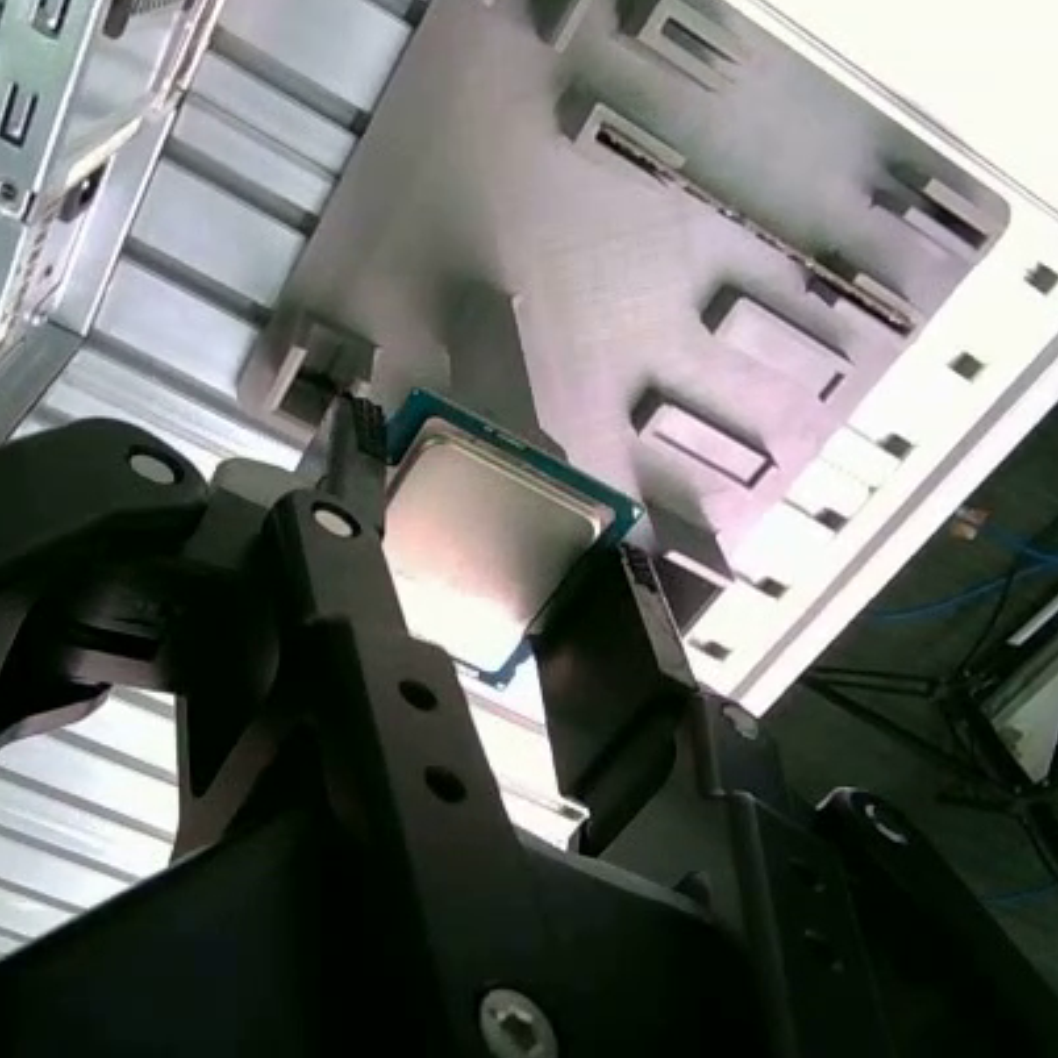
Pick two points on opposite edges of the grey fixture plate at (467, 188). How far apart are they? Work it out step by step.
Real size ≈ 21.4 cm
Edge pixels: (364, 136), (865, 394)
Apparent size = √((865 - 364)² + (394 - 136)²) = 564 px
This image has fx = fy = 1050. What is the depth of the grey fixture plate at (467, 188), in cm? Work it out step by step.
Depth = focal length · real size / apparent size = 1050 · 21.4 / 564 = 39.8 cm
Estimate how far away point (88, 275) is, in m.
0.383
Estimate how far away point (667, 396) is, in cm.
40.9
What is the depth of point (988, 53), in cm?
34.7
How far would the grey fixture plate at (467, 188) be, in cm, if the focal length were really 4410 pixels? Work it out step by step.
Depth = focal length · real size / apparent size = 4410 · 21.4 / 564 = 167.3 cm
